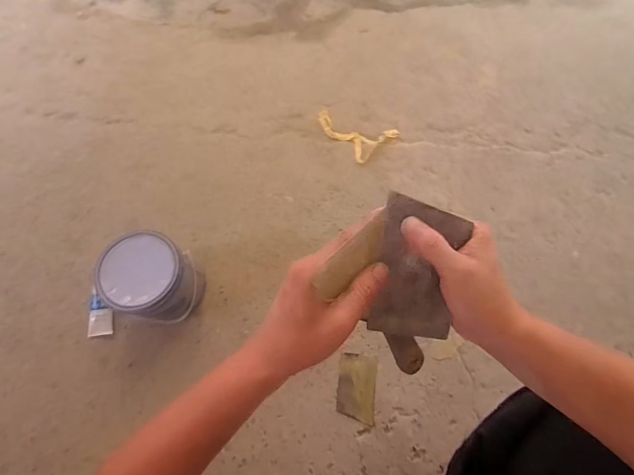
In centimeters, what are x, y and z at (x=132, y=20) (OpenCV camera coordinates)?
(-57.8, -68.0, 107.6)

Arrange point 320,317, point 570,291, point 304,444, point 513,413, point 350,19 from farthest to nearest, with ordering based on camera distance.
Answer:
point 350,19, point 570,291, point 304,444, point 513,413, point 320,317

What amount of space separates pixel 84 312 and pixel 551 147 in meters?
1.189

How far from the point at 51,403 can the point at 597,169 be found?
1.340 meters

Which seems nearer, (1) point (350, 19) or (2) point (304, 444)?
(2) point (304, 444)

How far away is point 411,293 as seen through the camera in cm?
31.2

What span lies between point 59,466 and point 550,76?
145.9 centimetres

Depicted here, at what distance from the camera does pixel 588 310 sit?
739 mm

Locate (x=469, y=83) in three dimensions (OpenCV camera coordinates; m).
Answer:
(0.405, -0.409, 0.911)

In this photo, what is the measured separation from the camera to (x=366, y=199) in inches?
32.23

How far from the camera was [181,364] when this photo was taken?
2.402 ft

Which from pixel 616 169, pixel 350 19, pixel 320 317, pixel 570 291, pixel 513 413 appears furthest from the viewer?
pixel 350 19

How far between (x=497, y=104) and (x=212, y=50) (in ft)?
2.694

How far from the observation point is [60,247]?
0.818 m

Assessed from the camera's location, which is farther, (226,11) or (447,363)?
(226,11)

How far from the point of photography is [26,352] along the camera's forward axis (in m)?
0.730

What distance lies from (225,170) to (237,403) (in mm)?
666

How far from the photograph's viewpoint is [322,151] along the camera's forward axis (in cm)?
89.4

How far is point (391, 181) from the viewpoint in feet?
2.704

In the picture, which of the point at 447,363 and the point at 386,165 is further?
the point at 386,165

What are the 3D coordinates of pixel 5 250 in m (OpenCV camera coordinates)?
(-0.738, 0.031, 0.813)

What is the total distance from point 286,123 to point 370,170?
260 mm

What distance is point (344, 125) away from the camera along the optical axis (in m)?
0.917
